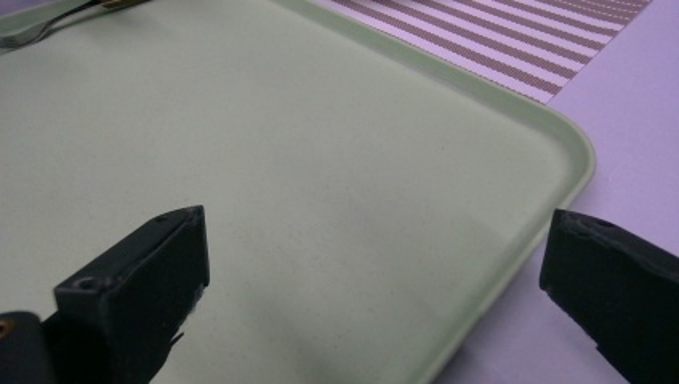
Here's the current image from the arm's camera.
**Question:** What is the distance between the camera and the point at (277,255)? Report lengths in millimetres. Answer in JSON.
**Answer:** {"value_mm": 144}

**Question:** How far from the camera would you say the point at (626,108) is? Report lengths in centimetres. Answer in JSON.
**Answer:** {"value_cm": 19.8}

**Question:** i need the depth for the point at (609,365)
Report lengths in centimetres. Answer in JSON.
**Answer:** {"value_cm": 11.7}

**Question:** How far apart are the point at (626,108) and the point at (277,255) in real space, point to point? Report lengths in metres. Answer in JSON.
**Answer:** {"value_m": 0.211}

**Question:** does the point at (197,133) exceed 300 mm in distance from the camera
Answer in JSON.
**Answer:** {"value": false}

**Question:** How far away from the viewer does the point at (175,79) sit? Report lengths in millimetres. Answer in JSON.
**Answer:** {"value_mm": 227}

